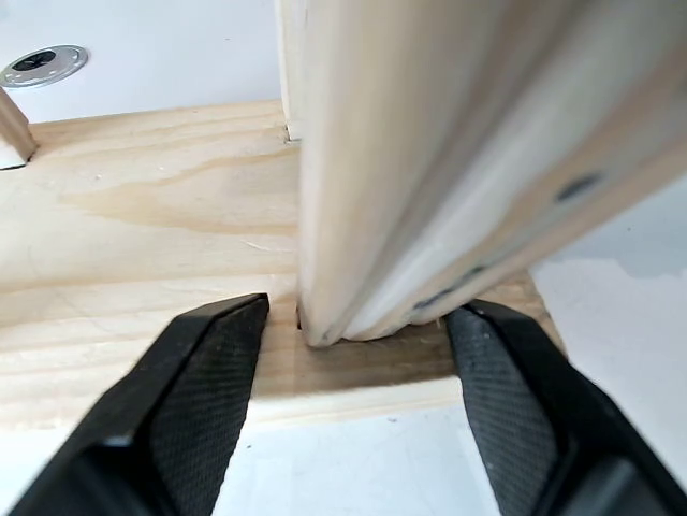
Question: Does pixel [486, 345] or pixel [131, 234] sit farther from the camera?
Answer: pixel [131, 234]

Question: So which is further, pixel [466, 287] or pixel [398, 334]?
Answer: pixel [398, 334]

Question: Measure the straight-line distance from pixel [466, 287] to pixel [47, 56]. (in m)
Answer: 0.339

Question: What's the depth of pixel [229, 172] in this frame in m?
Answer: 0.133

Question: Give the depth of pixel [47, 56] relative to the camera. (in m)
Answer: 0.232

Question: How far would I have to move to get from pixel [214, 149] to pixel [229, 172] in a straight line in m?
Answer: 0.018

Question: Depth reading at pixel [214, 149] in m?
Answer: 0.142

Question: what's the real distance pixel [398, 334] to pixel [486, 345]
(in m)
Answer: 0.029

